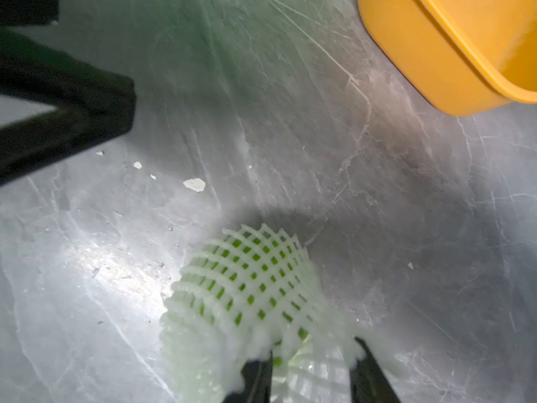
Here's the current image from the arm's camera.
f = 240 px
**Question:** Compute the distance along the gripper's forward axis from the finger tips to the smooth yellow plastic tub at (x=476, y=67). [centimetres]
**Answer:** 10.0 cm

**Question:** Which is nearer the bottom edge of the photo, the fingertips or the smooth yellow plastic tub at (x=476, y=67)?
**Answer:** the fingertips

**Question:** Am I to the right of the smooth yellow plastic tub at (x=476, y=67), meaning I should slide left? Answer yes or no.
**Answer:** no

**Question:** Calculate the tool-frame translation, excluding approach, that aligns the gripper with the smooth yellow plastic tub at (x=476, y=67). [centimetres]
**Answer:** right by 9.8 cm and up by 9.5 cm

